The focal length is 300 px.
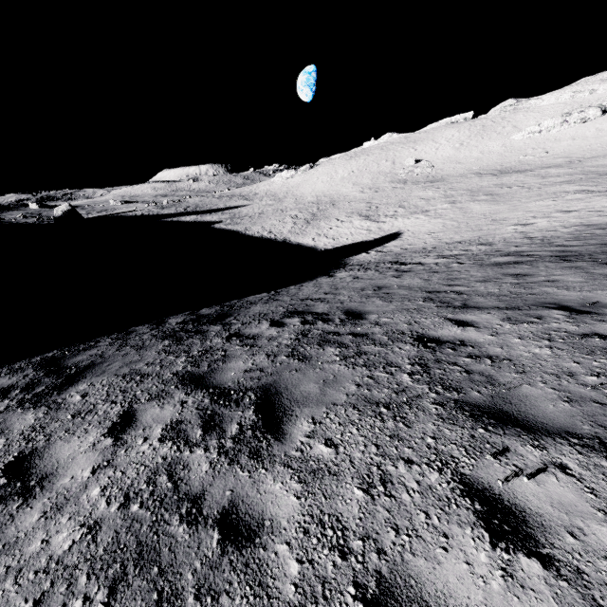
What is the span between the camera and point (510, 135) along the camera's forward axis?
57500 mm

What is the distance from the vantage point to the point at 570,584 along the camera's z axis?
179 centimetres

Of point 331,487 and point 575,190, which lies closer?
point 331,487

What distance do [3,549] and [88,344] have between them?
6.11m

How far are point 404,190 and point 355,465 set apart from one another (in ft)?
174

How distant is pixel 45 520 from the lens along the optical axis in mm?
2688

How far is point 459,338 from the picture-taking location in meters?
5.21

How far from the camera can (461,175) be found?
5031 cm

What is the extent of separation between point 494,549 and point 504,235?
22269 millimetres

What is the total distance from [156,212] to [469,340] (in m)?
78.1

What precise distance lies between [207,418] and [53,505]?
1545mm

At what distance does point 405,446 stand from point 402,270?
1310cm

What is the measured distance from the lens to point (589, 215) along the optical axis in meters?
18.7

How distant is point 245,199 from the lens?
251 feet

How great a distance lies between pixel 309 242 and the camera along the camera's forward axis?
36.1 m

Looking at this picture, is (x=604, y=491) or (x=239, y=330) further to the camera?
(x=239, y=330)

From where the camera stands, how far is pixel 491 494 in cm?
236

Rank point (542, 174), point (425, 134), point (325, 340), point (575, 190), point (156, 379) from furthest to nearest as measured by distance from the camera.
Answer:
point (425, 134) → point (542, 174) → point (575, 190) → point (325, 340) → point (156, 379)

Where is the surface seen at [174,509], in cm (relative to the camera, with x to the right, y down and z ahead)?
(-112, 179, 264)

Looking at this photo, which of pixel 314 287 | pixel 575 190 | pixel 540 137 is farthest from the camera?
pixel 540 137

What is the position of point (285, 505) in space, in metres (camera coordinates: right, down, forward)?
(-0.15, 1.70, 2.54)

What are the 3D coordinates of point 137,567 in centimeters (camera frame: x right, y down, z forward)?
(-121, 193, 222)
